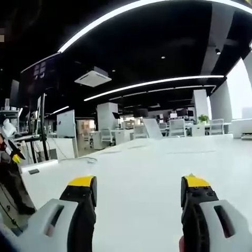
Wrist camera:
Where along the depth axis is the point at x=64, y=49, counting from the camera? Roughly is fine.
Depth: 163cm.
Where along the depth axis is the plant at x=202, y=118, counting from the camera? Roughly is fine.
Depth: 304cm.
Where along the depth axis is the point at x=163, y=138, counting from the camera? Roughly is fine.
Depth: 105cm.
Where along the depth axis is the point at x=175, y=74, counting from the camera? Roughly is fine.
Depth: 362cm.
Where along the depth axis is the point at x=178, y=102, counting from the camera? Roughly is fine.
Depth: 502cm.
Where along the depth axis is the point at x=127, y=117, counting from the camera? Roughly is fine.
Depth: 538cm.
